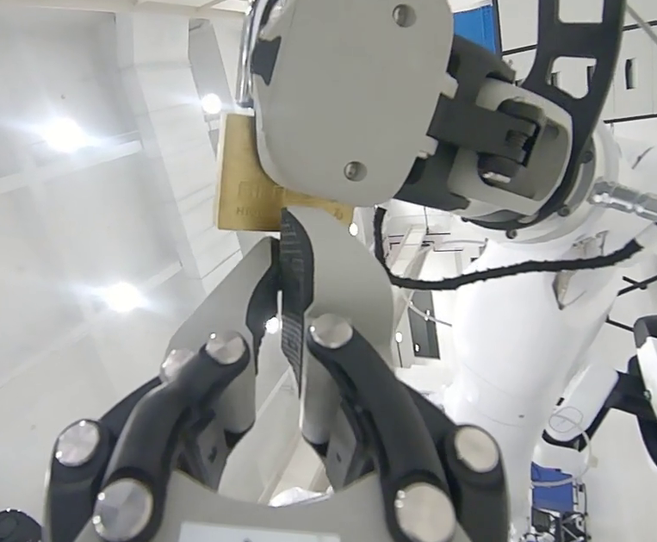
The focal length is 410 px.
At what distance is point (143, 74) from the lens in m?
3.01

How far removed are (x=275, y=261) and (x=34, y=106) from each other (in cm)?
334.1

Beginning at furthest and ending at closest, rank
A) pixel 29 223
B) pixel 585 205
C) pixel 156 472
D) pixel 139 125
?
pixel 139 125
pixel 29 223
pixel 585 205
pixel 156 472

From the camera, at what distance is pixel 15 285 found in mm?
2483

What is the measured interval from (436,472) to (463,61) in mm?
103

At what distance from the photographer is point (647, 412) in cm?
164.0

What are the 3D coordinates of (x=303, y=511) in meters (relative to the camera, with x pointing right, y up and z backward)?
(-0.003, -0.035, -0.063)

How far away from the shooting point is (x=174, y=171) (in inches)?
130.04

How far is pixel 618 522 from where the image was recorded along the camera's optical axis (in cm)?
309.5

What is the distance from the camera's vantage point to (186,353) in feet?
0.28

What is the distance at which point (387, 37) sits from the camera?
9.9 centimetres

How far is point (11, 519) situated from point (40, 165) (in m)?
2.81

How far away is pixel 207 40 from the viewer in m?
3.63

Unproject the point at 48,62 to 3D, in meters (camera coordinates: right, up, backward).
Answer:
(-2.004, 1.514, -2.560)

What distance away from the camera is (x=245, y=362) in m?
0.08

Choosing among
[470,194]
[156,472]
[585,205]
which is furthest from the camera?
[585,205]

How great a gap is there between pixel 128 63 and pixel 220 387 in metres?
3.66

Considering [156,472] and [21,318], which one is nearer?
[156,472]

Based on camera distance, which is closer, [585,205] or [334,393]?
[334,393]

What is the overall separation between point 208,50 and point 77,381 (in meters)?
3.13

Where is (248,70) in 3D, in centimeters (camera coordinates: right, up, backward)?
(-1.9, 5.1, -9.8)

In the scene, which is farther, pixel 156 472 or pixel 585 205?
pixel 585 205

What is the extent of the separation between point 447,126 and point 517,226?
0.12 metres
